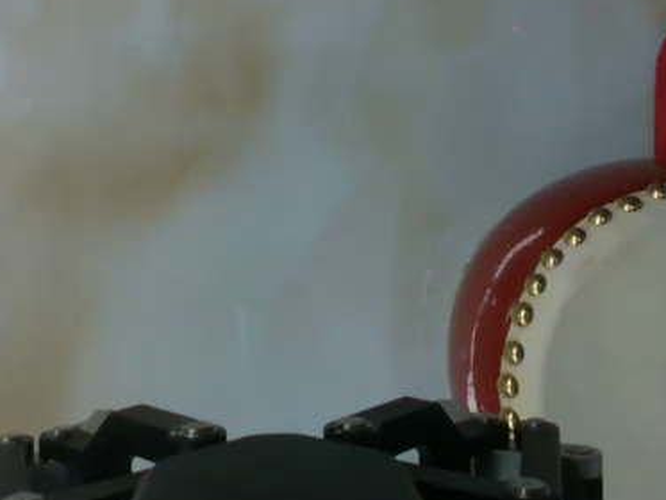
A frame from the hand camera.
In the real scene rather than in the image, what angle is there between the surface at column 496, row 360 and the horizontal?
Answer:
87°
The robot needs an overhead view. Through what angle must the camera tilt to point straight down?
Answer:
6°
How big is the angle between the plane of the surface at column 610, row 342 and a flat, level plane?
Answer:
3°
